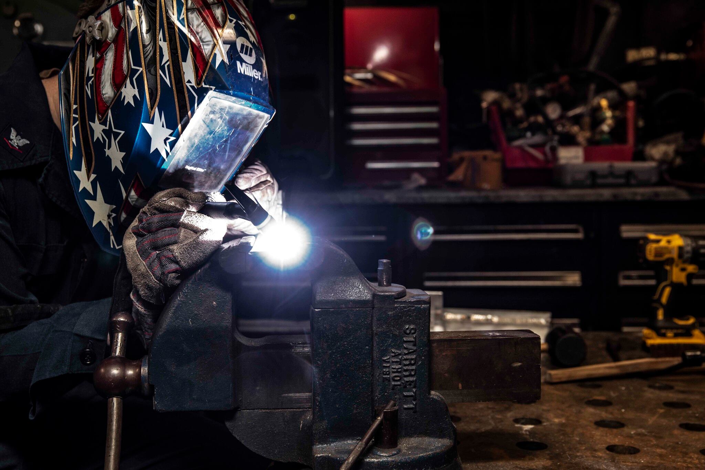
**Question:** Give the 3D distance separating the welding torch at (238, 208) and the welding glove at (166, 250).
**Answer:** 0.110 meters.

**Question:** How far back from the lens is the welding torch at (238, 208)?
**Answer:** 0.975 meters.

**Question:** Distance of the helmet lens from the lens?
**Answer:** 1.052 meters.

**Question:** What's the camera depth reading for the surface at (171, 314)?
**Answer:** 0.889 meters.

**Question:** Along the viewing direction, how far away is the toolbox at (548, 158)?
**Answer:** 2.322 meters.

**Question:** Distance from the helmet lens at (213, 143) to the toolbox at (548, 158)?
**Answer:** 1.500 meters.

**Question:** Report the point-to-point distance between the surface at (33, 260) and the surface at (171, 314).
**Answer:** 0.381 meters.

